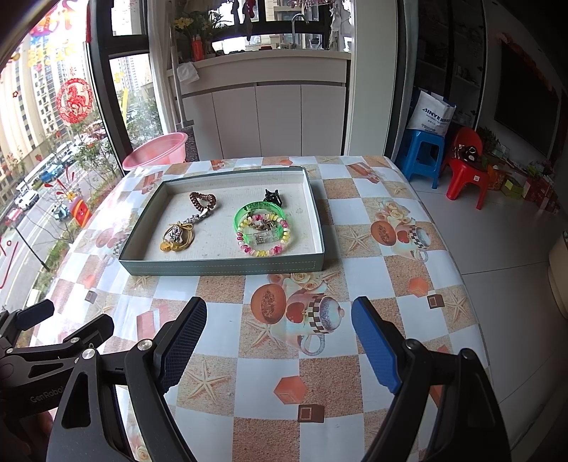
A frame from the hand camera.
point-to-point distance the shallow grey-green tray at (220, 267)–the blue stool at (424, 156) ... 172.8 cm
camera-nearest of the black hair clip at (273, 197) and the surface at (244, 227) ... the surface at (244, 227)
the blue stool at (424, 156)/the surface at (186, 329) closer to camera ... the surface at (186, 329)
